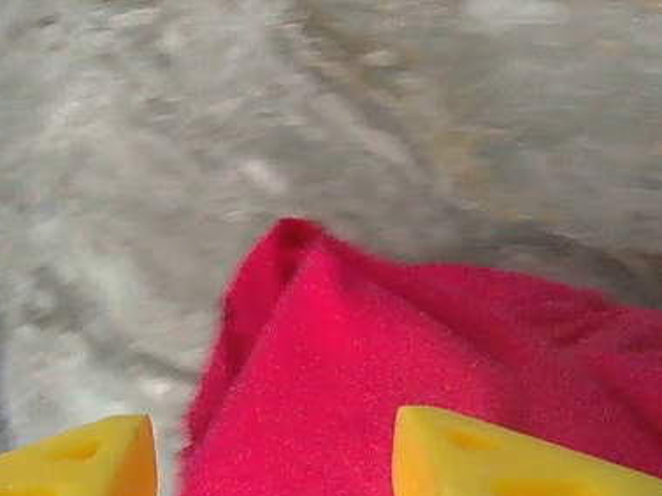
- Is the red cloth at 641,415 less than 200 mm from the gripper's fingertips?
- yes
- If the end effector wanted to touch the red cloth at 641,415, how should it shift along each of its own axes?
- right by 88 mm, down by 46 mm, forward by 52 mm
